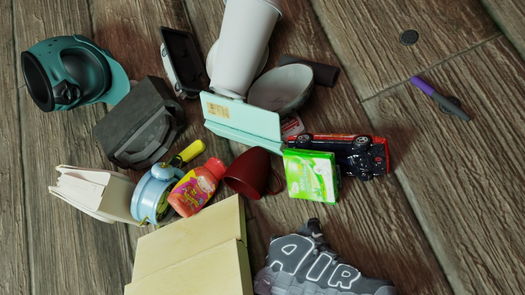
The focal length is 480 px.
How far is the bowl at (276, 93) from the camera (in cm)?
98.1
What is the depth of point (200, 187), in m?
0.962
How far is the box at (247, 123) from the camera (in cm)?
96.5
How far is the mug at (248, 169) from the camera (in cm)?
95.3
